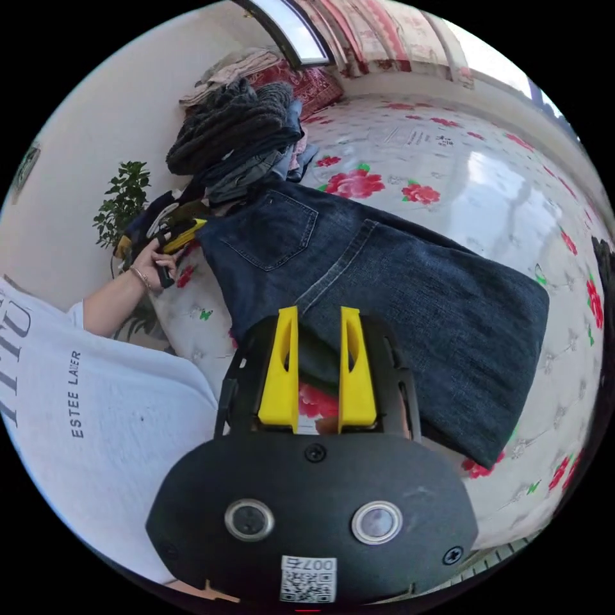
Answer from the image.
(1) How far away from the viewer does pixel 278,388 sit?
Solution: About 6.9 centimeters from the camera.
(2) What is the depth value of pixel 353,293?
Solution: Approximately 22.0 centimeters.
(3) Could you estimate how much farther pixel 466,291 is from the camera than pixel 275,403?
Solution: That's about 11.1 centimeters.
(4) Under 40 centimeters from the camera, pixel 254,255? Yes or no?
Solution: yes
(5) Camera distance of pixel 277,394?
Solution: That's 6.7 centimeters.
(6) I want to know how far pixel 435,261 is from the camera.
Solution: Estimated at 20.0 centimeters.
